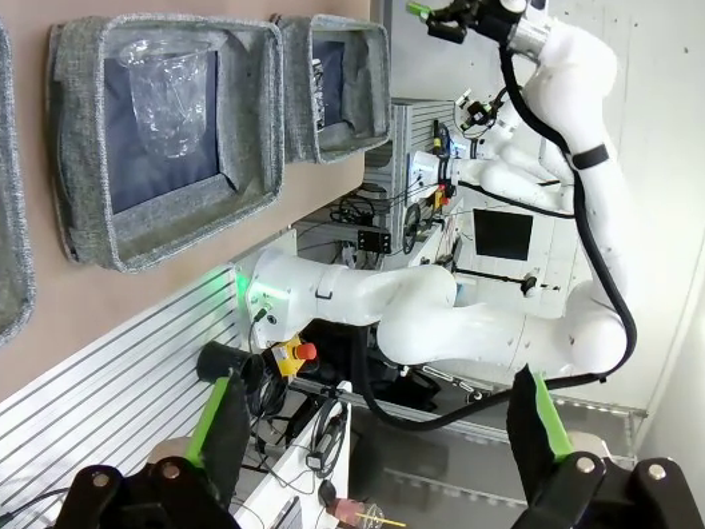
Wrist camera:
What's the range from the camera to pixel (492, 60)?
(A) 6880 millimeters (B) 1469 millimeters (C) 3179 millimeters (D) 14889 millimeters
C
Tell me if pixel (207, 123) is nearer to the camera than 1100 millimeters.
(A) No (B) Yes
B
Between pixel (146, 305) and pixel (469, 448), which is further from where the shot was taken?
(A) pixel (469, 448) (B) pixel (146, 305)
A
